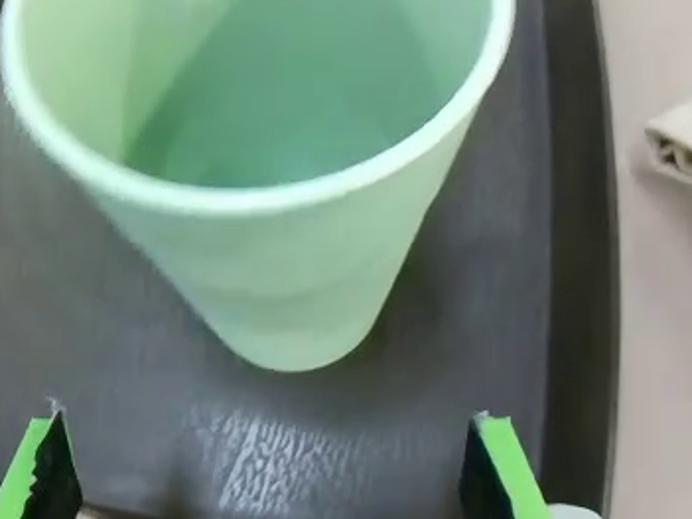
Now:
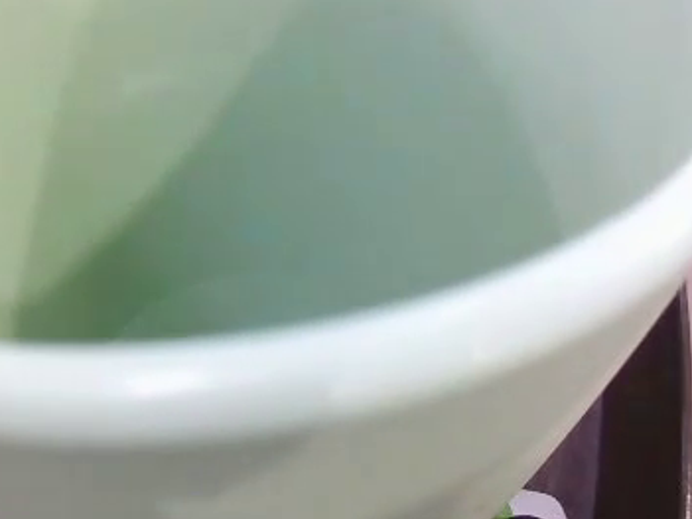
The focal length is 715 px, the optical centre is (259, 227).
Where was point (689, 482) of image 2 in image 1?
[612, 192]
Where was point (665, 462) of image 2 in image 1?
[594, 179]
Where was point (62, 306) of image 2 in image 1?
[206, 99]
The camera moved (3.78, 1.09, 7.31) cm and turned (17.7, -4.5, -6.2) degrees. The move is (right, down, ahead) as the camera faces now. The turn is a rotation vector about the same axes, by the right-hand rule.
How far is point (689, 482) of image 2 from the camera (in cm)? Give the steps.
Match in image 1: (612, 192)
Lens distortion: too large to triangulate
Depth ≈ 14.6 cm
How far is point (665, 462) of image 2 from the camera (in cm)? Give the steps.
Match in image 1: (594, 179)
Lens distortion: too large to triangulate
Depth ≈ 15.3 cm
